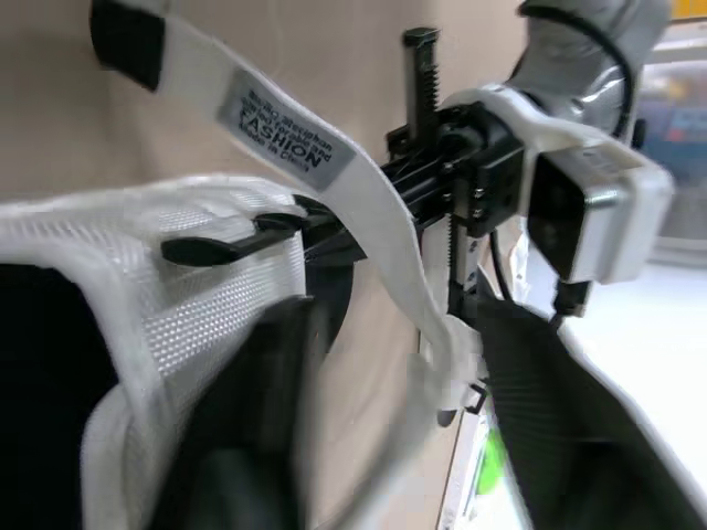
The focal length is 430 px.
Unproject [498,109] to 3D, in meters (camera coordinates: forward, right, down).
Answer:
(0.174, 0.058, -0.064)

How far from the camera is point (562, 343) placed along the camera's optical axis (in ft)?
0.244

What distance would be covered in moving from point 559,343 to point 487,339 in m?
0.018

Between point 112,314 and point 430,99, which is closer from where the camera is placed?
point 112,314

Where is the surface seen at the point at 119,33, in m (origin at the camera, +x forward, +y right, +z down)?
(0.102, -0.056, -0.056)

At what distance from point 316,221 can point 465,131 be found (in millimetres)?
72

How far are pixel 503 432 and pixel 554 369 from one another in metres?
0.016

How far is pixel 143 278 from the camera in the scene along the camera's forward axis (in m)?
0.086

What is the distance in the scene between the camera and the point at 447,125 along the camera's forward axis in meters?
0.175

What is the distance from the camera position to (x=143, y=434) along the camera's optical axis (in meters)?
0.076

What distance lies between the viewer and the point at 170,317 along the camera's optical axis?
3.41 inches

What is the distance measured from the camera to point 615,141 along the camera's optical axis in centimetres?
14.7

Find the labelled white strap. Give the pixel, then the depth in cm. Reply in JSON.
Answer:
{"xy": [333, 178], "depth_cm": 10.6}

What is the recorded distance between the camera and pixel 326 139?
102 millimetres

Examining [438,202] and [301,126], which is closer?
[301,126]

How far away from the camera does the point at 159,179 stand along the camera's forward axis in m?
0.135

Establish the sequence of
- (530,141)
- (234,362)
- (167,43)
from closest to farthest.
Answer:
(234,362) → (167,43) → (530,141)

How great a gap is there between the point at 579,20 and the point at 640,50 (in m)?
0.035
